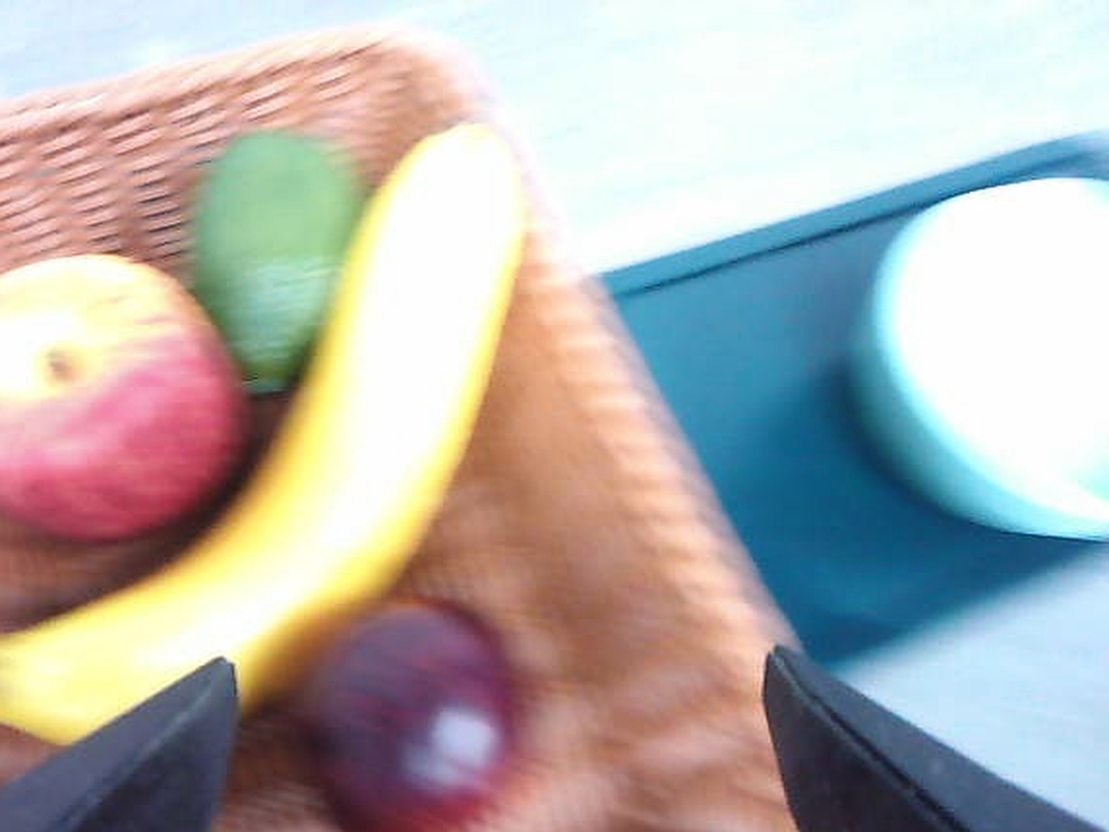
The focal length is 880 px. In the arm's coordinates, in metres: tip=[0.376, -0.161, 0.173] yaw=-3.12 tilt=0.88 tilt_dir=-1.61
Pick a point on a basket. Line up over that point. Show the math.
Basket: at (645, 641)
Going straight down, the gripper lands at: (482, 786)
Offset right in the image ≈ 0.044 m
Offset up in the image ≈ 0.040 m
Image right, in the arm's axes = (cos(yaw), sin(yaw)) = (cos(-3.12), sin(-3.12)) = (-1.000, -0.022)
Image up, in the arm's axes = (-sin(yaw), cos(yaw)) = (0.022, -1.000)
Move = offset right × image right + offset up × image up = 0.044 × (-1.000, -0.022) + 0.040 × (0.022, -1.000) = (-0.043, -0.041) m
Target = tip + move = (0.376, -0.161) + (-0.043, -0.041) = (0.333, -0.202) m
Length of the move = √((-0.043)² + (-0.041)²) = 0.059 m
Lined up before the move (within 0.02 m)? 0.059 ≥ 0.02, so no
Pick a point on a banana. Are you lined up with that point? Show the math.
Banana: at (337, 467)
Going straight down, the gripper lands at: (482, 786)
Offset right in the image ≈ -0.038 m
Offset up in the image ≈ 0.079 m
Image right, in the arm's axes = (cos(yaw), sin(yaw)) = (cos(-3.12), sin(-3.12)) = (-1.000, -0.022)
Image up, in the arm's axes = (-sin(yaw), cos(yaw)) = (0.022, -1.000)
Move = offset right × image right + offset up × image up = -0.038 × (-1.000, -0.022) + 0.079 × (0.022, -1.000) = (0.040, -0.078) m
Target = tip + move = (0.376, -0.161) + (0.040, -0.078) = (0.416, -0.239) m
Length of the move = √(0.040² + (-0.078)²) = 0.088 m
Lined up (within 0.02 m)? 0.088 ≥ 0.02, so no
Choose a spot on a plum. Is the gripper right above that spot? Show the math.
Plum: at (415, 722)
Going straight down, the gripper lands at: (482, 786)
Offset right in the image ≈ -0.015 m
Offset up in the image ≈ 0.011 m
Image right, in the arm's axes = (cos(yaw), sin(yaw)) = (cos(-3.12), sin(-3.12)) = (-1.000, -0.022)
Image up, in the arm's axes = (-sin(yaw), cos(yaw)) = (0.022, -1.000)
Move = offset right × image right + offset up × image up = -0.015 × (-1.000, -0.022) + 0.011 × (0.022, -1.000) = (0.015, -0.011) m
Target = tip + move = (0.376, -0.161) + (0.015, -0.011) = (0.391, -0.172) m
Length of the move = √(0.015² + (-0.011)²) = 0.019 m
Lined up (within 0.02 m)? 0.019 < 0.02, so yes
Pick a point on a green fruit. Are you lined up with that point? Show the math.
Green fruit: at (273, 250)
Going straight down, the gripper lands at: (482, 786)
Offset right in the image ≈ -0.060 m
Offset up in the image ≈ 0.141 m
Image right, in the arm's axes = (cos(yaw), sin(yaw)) = (cos(-3.12), sin(-3.12)) = (-1.000, -0.022)
Image up, in the arm's axes = (-sin(yaw), cos(yaw)) = (0.022, -1.000)
Move = offset right × image right + offset up × image up = -0.060 × (-1.000, -0.022) + 0.141 × (0.022, -1.000) = (0.063, -0.140) m
Target = tip + move = (0.376, -0.161) + (0.063, -0.140) = (0.439, -0.301) m
Length of the move = √(0.063² + (-0.140)²) = 0.154 m
Lined up (within 0.02 m)? 0.154 ≥ 0.02, so no
